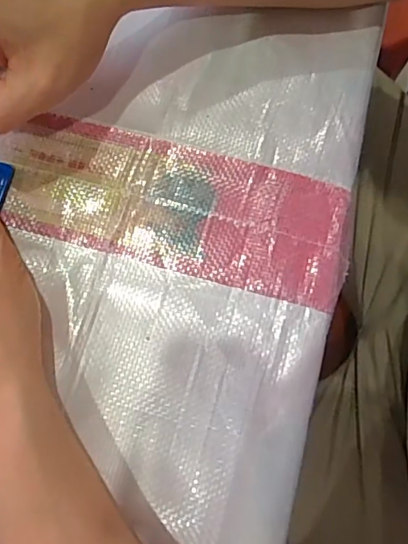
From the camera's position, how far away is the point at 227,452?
0.880ft

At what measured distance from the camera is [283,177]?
0.961 feet

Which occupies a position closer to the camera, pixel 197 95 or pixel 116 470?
pixel 116 470

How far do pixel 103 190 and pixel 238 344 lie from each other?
117mm

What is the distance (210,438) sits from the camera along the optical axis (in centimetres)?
26.9

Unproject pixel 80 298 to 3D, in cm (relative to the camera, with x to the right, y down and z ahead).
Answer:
(-7.0, 1.4, 27.2)

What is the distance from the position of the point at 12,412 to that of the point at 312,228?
186 millimetres

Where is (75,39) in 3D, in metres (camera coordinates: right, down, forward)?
(-0.060, -0.108, 0.214)

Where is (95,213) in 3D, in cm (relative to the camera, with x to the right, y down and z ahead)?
(-6.4, -3.5, 28.1)

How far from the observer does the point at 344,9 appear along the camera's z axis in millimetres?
311

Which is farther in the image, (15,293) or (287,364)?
(287,364)

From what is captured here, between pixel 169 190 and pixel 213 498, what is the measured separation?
6.51 inches

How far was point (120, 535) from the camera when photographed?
227mm

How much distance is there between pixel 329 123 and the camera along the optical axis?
0.304 meters

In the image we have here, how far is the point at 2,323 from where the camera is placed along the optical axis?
8.50 inches

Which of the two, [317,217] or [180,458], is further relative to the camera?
[317,217]

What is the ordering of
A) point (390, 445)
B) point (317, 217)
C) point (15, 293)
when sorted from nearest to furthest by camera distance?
1. point (15, 293)
2. point (317, 217)
3. point (390, 445)

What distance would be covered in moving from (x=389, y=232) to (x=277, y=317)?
0.971 ft

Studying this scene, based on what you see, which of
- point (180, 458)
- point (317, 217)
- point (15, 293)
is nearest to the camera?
point (15, 293)

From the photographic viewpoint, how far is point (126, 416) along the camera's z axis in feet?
0.875

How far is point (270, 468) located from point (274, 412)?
28mm

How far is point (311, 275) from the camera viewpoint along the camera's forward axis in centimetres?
28.8

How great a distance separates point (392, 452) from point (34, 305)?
33.4 centimetres
